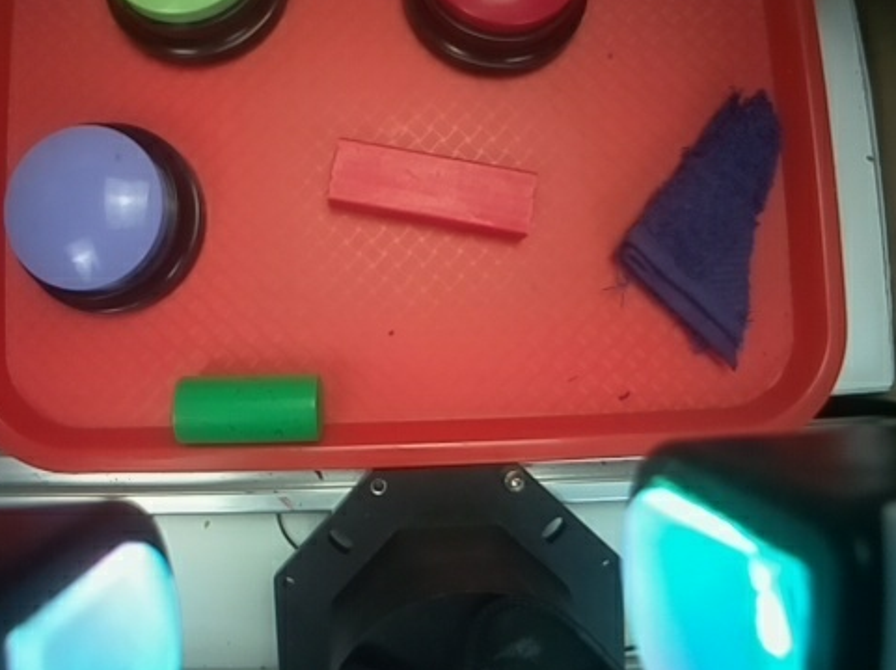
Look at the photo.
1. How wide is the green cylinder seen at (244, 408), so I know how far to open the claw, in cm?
2.8 cm
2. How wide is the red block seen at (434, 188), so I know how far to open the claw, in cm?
2.9 cm
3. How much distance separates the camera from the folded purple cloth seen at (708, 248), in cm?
28.4 cm
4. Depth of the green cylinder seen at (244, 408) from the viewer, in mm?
256 mm
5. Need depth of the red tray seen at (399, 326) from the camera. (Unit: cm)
28.4 cm
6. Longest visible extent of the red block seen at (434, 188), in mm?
93 mm
